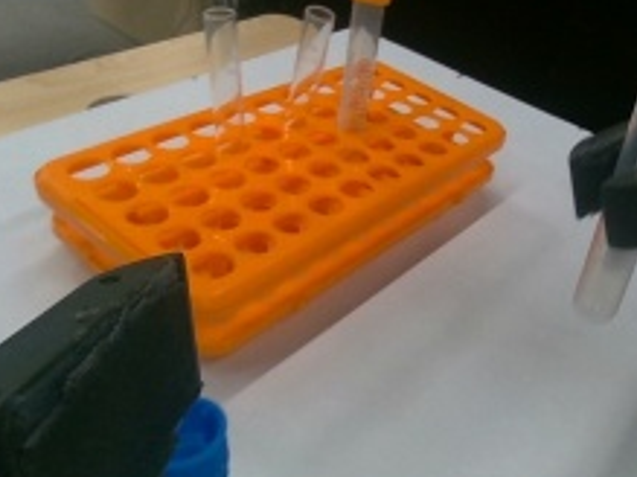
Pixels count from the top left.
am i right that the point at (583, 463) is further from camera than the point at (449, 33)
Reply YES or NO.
NO
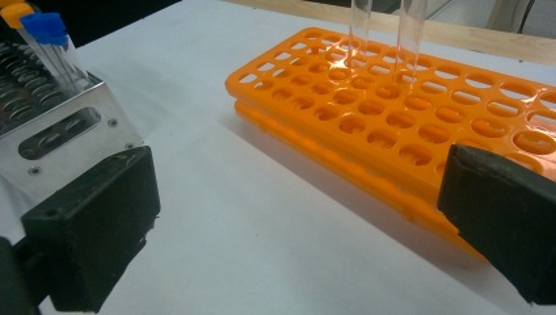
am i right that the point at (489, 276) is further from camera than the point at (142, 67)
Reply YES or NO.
NO
